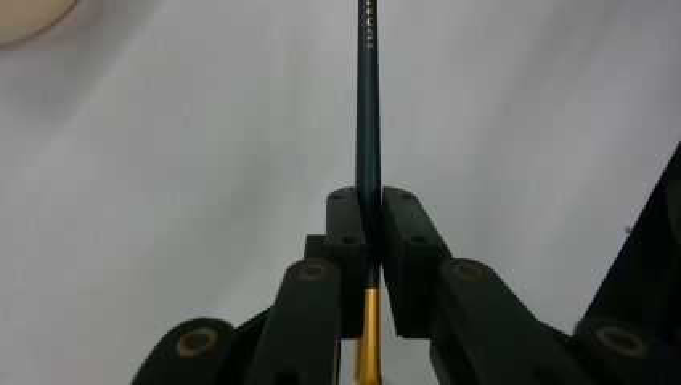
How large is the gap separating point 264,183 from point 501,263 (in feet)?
0.39

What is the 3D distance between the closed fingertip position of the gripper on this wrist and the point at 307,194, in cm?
5.2

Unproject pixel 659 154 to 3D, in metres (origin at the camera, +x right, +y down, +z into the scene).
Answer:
(0.166, -0.020, 0.181)

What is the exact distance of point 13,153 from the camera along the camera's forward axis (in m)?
0.15

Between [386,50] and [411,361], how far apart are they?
147 mm

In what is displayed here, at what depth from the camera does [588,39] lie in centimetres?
18.1

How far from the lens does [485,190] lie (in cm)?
16.9

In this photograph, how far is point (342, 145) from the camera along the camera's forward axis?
0.16 m

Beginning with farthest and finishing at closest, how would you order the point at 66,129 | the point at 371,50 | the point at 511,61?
the point at 511,61 > the point at 66,129 > the point at 371,50

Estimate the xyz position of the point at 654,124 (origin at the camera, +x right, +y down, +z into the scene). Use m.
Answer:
(0.165, -0.036, 0.182)

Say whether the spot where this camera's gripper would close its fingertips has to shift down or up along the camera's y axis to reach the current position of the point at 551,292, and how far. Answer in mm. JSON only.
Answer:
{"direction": "down", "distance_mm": 41}

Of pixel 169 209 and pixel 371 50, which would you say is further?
pixel 169 209

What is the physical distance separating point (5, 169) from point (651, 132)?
1.006ft

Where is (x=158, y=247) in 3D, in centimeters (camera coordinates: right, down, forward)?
(-7.9, 2.4, 15.0)

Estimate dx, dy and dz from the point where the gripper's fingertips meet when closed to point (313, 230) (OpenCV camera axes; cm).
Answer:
(-2.2, 0.9, 4.4)

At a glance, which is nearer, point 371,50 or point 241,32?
point 371,50

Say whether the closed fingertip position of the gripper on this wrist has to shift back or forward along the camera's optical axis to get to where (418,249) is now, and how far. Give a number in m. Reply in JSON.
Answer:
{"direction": "back", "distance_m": 0.045}

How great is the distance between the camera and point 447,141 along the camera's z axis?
168 millimetres

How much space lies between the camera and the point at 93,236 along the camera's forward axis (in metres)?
0.15

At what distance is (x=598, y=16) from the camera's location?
182 millimetres

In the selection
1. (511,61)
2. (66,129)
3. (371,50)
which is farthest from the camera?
(511,61)

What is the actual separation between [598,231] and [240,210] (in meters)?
0.17

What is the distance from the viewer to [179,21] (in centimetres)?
15.8

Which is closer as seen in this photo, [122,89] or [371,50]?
[371,50]

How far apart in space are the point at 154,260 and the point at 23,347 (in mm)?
60

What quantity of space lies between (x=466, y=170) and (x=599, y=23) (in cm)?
11.0

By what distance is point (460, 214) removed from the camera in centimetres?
16.6
